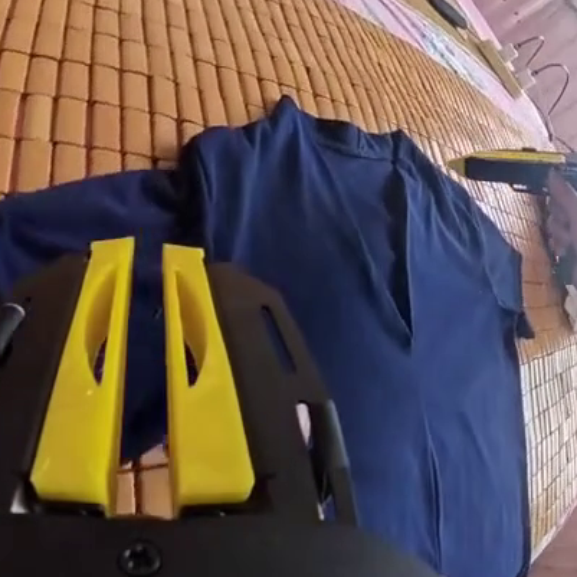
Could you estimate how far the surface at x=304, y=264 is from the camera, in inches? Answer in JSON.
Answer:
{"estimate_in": 14}
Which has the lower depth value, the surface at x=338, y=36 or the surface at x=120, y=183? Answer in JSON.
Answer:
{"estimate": "surface at x=120, y=183"}
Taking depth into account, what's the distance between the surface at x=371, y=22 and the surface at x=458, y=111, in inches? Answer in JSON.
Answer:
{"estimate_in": 10}
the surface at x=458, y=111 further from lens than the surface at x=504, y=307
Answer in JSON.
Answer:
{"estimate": true}
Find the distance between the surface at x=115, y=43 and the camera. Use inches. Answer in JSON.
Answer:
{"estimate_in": 12}
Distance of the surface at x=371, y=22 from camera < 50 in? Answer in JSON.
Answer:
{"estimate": true}
